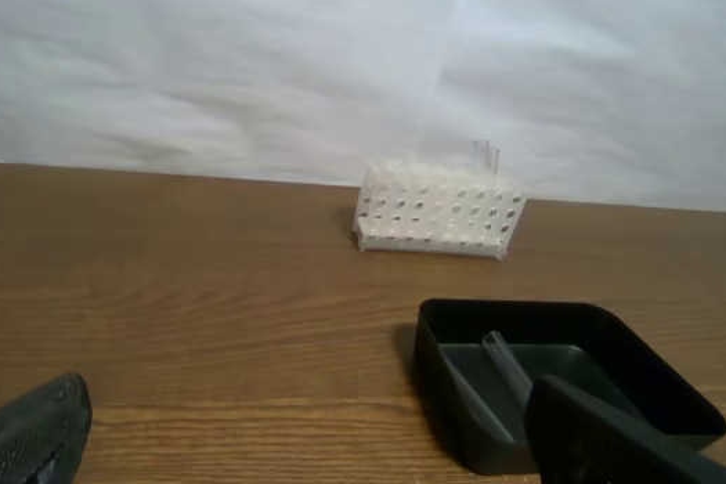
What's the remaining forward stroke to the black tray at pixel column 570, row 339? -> 25.7 centimetres
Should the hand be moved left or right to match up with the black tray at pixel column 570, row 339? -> right
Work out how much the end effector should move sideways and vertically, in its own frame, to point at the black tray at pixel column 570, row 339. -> right: 22.1 centimetres and down: 18.5 centimetres
